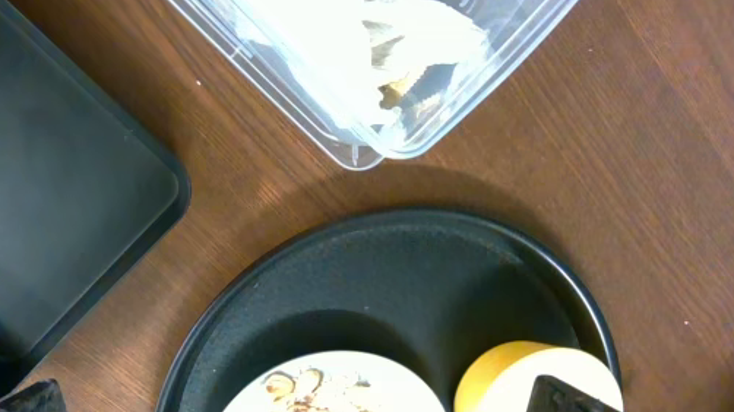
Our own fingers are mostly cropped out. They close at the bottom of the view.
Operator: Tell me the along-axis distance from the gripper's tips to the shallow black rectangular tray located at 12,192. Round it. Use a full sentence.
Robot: Moving straight along its axis, the tool tip reaches the level of the shallow black rectangular tray located at 12,192 after 0.20 m.
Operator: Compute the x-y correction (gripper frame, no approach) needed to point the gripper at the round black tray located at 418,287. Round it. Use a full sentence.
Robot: The in-plane displacement from the gripper axis to the round black tray located at 418,287 amounts to 0.09 m right and 0.11 m down.
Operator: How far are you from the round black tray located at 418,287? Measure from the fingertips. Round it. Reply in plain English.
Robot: Straight-line range from the fingertips to the round black tray located at 418,287: 0.27 m.
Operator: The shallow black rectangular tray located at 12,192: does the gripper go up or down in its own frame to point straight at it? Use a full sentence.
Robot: To aim directly at the shallow black rectangular tray located at 12,192, the end effector must shift, in its own frame, down.
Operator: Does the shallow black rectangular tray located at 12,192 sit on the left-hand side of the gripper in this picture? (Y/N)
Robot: Y
